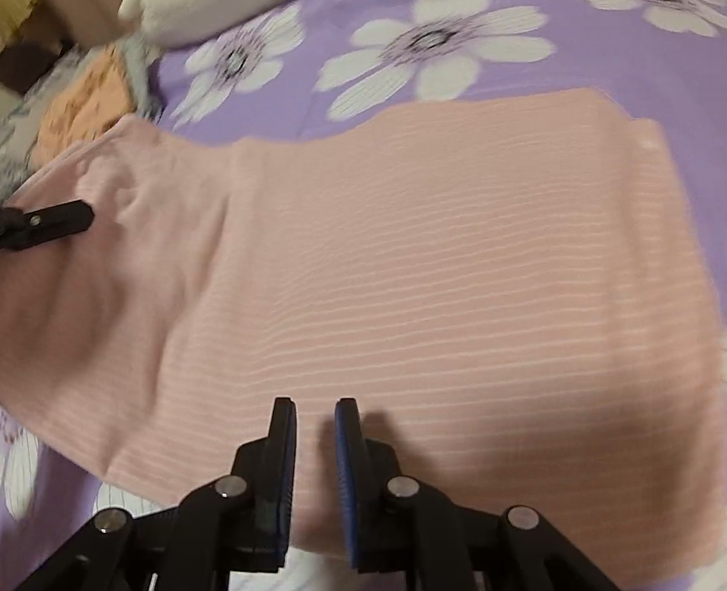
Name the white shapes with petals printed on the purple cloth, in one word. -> Flowers
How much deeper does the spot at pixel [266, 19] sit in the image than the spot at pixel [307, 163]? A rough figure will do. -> ~20 cm
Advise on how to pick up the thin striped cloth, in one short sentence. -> Pinch it gently by an edge and lift slowly so that it doesn't bunch up or snag.
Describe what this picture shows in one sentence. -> A black robotic gripper is poised over a pink striped piece of fabric spread on a purple floral sheet, with another gripper tip at the left edge.
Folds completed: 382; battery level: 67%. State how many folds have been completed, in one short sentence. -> 382 folds have been completed.
